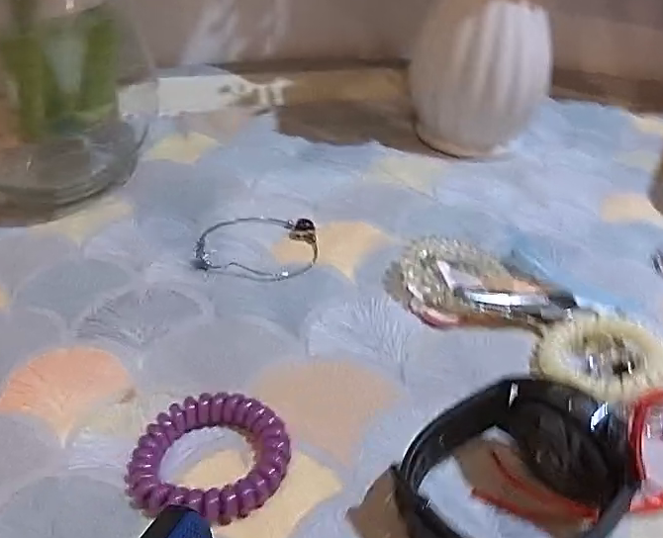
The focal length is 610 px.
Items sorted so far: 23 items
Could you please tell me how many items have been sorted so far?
So far, 23 items have been sorted.

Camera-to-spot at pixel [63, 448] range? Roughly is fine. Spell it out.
Twenty centimetres.

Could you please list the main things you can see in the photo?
Vases, hair ties, a black watch, a thin bracelet, a hair clip, red string

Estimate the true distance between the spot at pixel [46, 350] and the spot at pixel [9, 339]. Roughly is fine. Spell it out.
Two centimetres.

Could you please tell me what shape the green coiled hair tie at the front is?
It's a ring, but purple, not green.

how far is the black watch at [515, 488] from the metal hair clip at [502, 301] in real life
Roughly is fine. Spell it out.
Ten centimetres.

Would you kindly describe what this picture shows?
Hair ties, a dark watch and other small accessories lie on a cloth with a colorful scallop pattern, with a white ribbed vase and a glass vase behind them.

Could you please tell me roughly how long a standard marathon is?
About 42.2 kilometers

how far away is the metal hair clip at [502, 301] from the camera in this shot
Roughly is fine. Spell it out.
Twenty-six centimetres.

